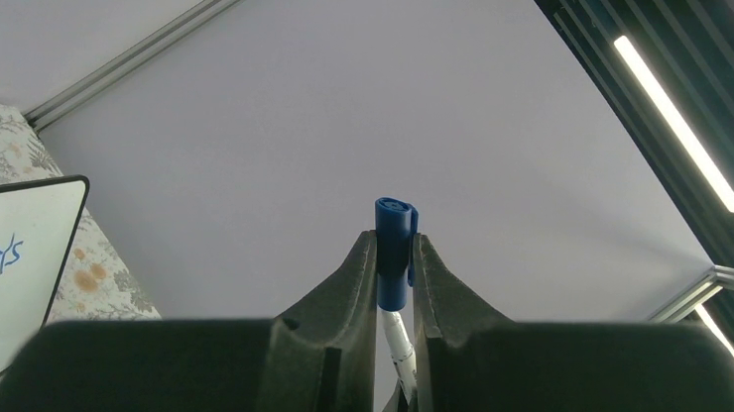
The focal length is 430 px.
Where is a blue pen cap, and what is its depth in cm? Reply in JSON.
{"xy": [394, 212], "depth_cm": 14.0}
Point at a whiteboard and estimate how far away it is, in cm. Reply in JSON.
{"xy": [32, 209], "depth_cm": 38.0}
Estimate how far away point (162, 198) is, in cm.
83.4
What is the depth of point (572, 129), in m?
0.88
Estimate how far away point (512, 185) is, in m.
0.87
